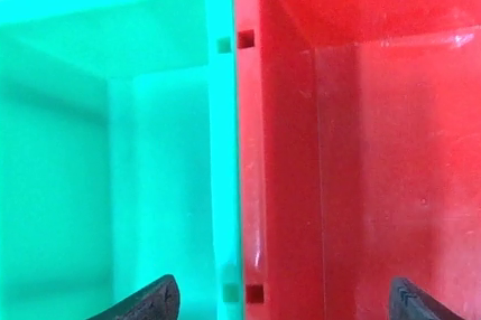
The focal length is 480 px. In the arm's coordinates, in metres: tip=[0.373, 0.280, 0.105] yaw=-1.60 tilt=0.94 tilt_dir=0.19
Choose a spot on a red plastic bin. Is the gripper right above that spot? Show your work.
Red plastic bin: at (432, 68)
Going straight down, the gripper lands at: (344, 274)
Gap right in the picture ≈ 0.042 m
Gap up in the picture ≈ 0.098 m
Picture right, in the arm's axes = (cos(yaw), sin(yaw)) = (cos(-1.60), sin(-1.60)) = (-0.029, -1.000)
Picture up, in the arm's axes = (-sin(yaw), cos(yaw)) = (1.000, -0.029)
Move = gap right · picture right + gap up · picture up = 0.042 · (-0.029, -1.000) + 0.098 · (1.000, -0.029) = (0.097, -0.045) m
Goal = tip + move = (0.373, 0.280) + (0.097, -0.045) = (0.470, 0.235) m
Distance to move = √(0.097² + (-0.045)²) = 0.107 m
Lined up (within 0.02 m)? 0.107 ≥ 0.02, so no
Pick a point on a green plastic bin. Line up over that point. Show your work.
Green plastic bin: at (108, 134)
Going straight down, the gripper lands at: (344, 274)
Gap right in the picture ≈ -0.134 m
Gap up in the picture ≈ 0.076 m
Picture right, in the arm's axes = (cos(yaw), sin(yaw)) = (cos(-1.60), sin(-1.60)) = (-0.029, -1.000)
Picture up, in the arm's axes = (-sin(yaw), cos(yaw)) = (1.000, -0.029)
Move = gap right · picture right + gap up · picture up = -0.134 · (-0.029, -1.000) + 0.076 · (1.000, -0.029) = (0.080, 0.132) m
Goal = tip + move = (0.373, 0.280) + (0.080, 0.132) = (0.453, 0.412) m
Distance to move = √(0.080² + 0.132²) = 0.154 m
Lined up to begin with (within 0.02 m)? 0.154 ≥ 0.02, so no
